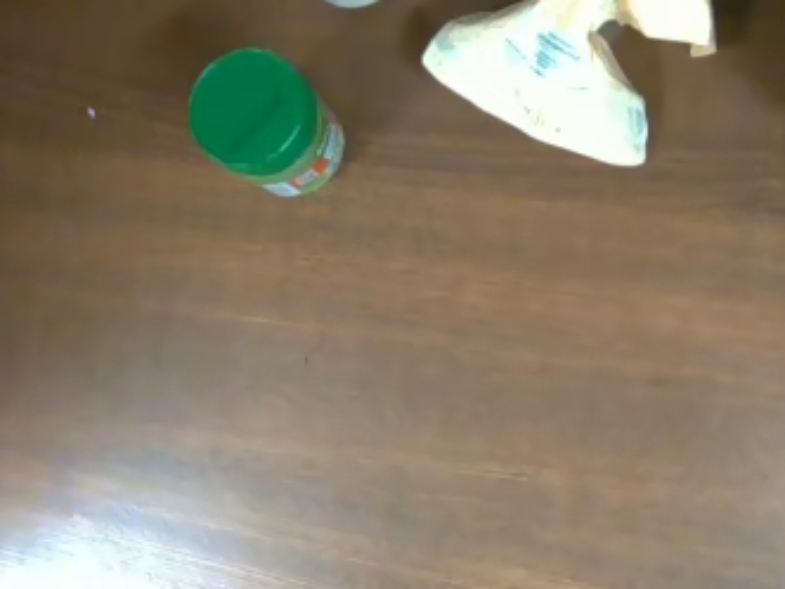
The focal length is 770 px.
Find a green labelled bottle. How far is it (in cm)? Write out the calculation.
Pixel: (266, 128)
Edges: (208, 68), (324, 183)
Size in pixels = √((324 - 208)² + (183 - 68)²) = 163 px
Physical size ≈ 9.3 cm
Distance = focal length × physical size / size in pixels = 770 × 9.3 / 163 = 43.9 cm
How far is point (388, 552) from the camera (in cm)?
45.2
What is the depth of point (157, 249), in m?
0.497
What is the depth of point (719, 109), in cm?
46.1
